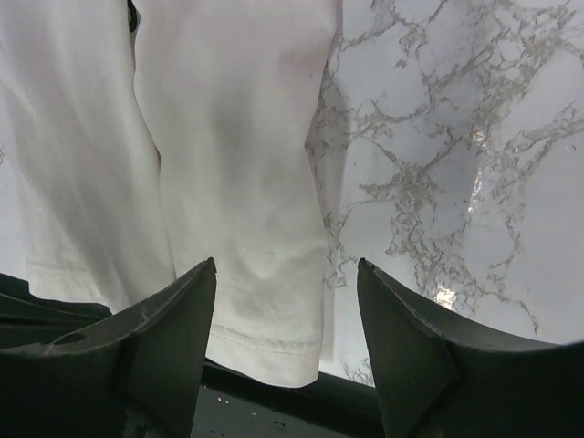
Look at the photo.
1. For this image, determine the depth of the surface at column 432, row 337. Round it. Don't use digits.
seven centimetres
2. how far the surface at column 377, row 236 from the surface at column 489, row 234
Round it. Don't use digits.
five centimetres
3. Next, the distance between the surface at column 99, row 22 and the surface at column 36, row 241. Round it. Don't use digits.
fifteen centimetres
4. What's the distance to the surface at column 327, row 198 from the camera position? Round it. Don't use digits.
eighteen centimetres
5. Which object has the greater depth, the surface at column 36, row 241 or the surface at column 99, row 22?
the surface at column 36, row 241
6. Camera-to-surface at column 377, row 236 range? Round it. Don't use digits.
seventeen centimetres
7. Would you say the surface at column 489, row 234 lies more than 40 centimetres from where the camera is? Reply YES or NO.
NO
